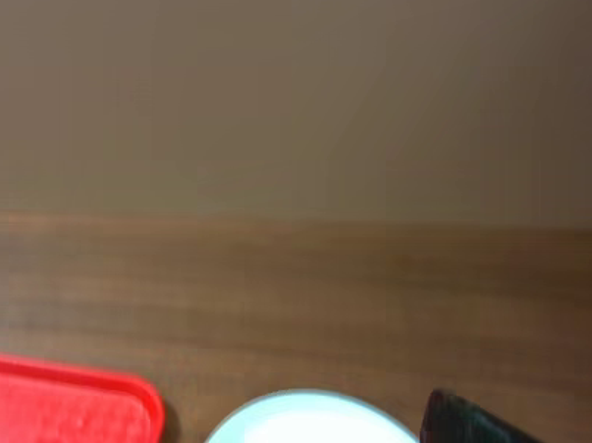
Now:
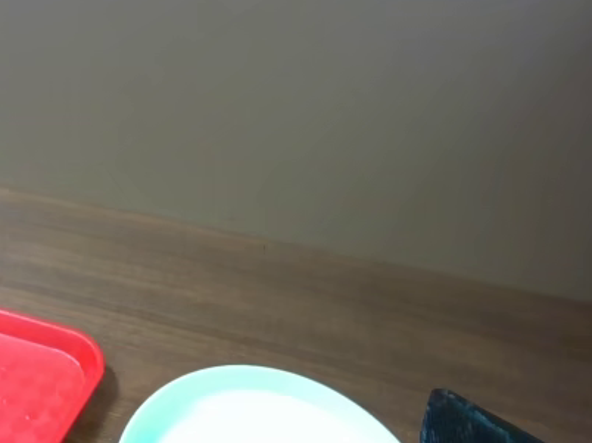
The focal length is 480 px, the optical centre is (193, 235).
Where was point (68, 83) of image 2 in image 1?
[76, 112]
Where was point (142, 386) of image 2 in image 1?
[200, 419]
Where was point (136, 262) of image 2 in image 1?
[175, 279]
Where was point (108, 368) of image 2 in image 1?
[168, 407]
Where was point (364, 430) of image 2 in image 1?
[397, 441]
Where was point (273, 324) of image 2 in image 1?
[309, 326]
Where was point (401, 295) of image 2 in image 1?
[432, 264]
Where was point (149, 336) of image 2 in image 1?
[198, 363]
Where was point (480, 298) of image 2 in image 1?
[515, 251]
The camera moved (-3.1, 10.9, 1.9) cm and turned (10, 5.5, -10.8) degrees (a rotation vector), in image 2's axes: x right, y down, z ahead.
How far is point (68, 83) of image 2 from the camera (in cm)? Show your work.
Same point in image 1: (76, 112)
Lens distortion: small
Corrected for the turn = (76, 112) rotated by (-10, -5.5, 10.8) degrees = (48, 172)
Disparity in y = 172 - 83 = 89 px
Pixels from centre = 172 - 235 = -63 px
Depth = (focal length * move down - pixels from centre * move ahead) / disparity = (480 * 10.9 - (-63) * 1.9) / 89 = (5232 - (-119.7)) / 89 = 5351.7 / 89 = 60.1 cm
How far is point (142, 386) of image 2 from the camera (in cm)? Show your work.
Same point in image 1: (200, 419)
Lens distortion: small
Corrected for the turn = (200, 419) rotated by (-10, -5.5, 10.8) degrees = (106, 518)
Disparity in y = 518 - 386 = 132 px
Pixels from centre = 518 - 235 = 283 px
Depth = (focal length * move down - pixels from centre * move ahead) / disparity = (480 * 10.9 - 283 * 1.9) / 132 = (5232 - 537.7) / 132 = 4694.3 / 132 = 35.6 cm
